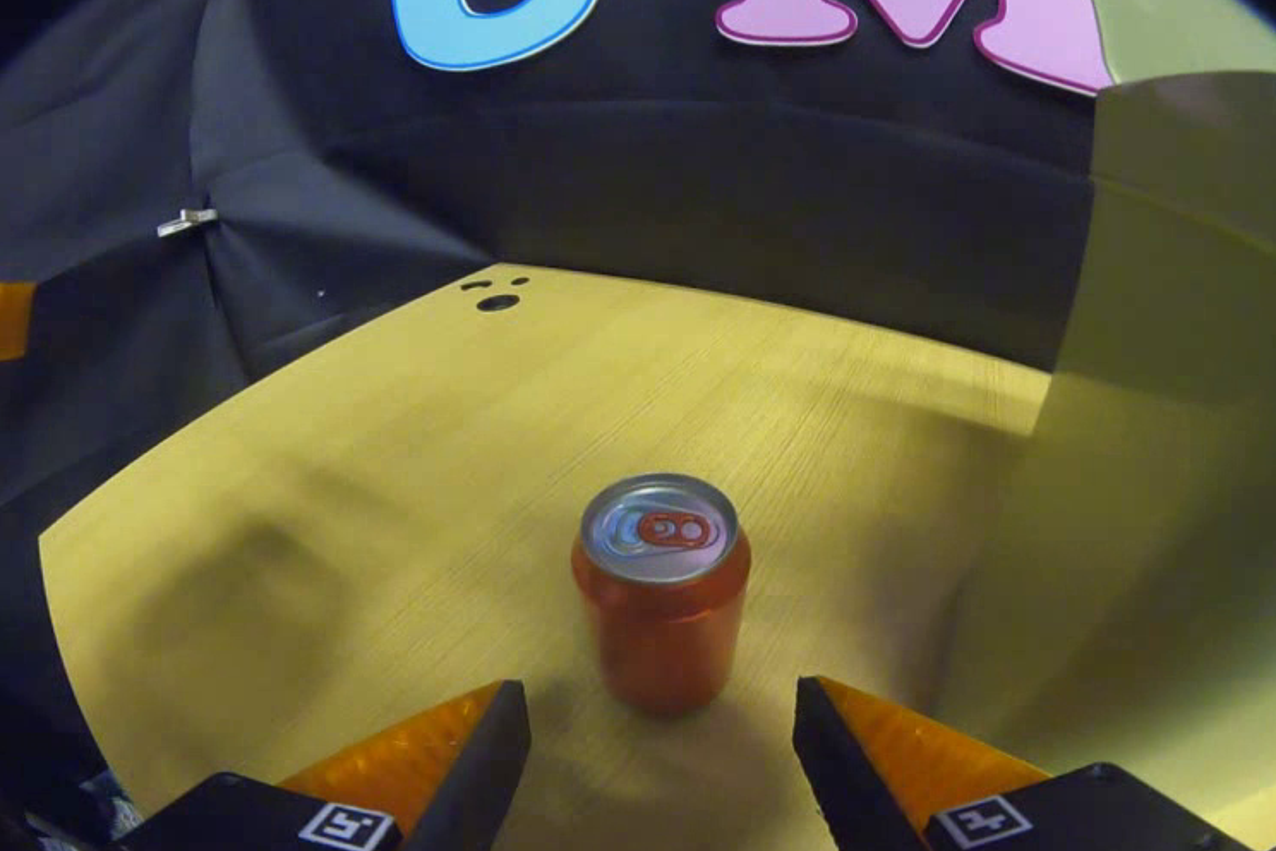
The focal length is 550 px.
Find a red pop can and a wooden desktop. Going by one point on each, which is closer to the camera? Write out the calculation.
Red pop can: at (661, 594), depth ≈ 16.2 cm
Wooden desktop: at (330, 513), depth ≈ 33.6 cm
Comparison: 16.2 < 33.6
Answer: red pop can
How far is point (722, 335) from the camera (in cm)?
51.8
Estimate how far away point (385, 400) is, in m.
0.454
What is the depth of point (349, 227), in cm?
66.3
